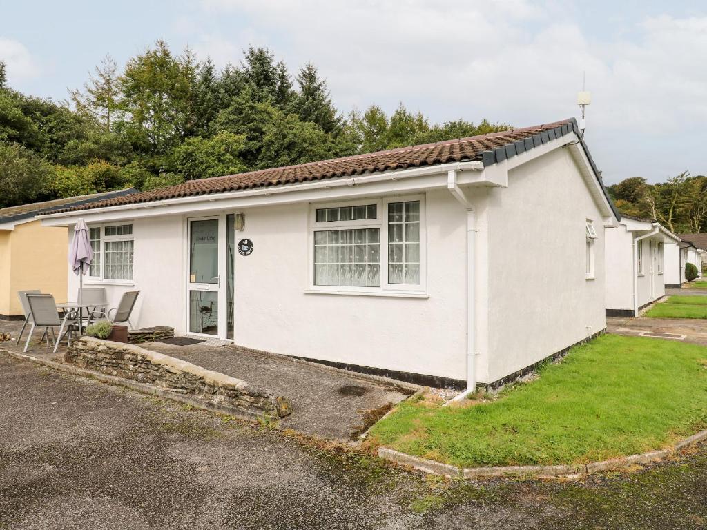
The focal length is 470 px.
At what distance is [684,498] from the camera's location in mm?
3562

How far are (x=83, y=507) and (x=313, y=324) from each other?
4.35 meters

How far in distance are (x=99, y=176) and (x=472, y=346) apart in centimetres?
2530

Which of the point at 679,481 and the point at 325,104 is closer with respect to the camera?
the point at 679,481

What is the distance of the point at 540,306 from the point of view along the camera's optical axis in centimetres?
749

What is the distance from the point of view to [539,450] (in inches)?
165

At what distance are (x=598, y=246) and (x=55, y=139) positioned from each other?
30.6 m

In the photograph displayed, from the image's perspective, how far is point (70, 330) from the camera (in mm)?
9000

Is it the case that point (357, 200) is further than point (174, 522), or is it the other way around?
point (357, 200)

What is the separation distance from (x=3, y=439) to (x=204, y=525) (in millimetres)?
2941

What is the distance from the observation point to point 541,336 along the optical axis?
7.53m

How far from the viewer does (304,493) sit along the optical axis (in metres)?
3.59

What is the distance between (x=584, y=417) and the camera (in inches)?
200

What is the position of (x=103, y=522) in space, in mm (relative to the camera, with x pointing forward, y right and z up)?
(3188, -1680, -1731)

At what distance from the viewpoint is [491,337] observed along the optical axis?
5945 mm

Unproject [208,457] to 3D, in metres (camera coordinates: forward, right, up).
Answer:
(4.23, -1.30, -1.72)

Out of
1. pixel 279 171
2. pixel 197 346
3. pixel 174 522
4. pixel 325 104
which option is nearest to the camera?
pixel 174 522

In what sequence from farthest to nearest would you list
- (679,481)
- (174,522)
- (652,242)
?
(652,242) → (679,481) → (174,522)

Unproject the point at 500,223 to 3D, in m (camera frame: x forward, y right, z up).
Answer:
(6.29, 1.95, 0.54)

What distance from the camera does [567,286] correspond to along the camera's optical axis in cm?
872

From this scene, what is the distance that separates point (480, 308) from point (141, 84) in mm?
30967

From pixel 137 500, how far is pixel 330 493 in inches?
55.9
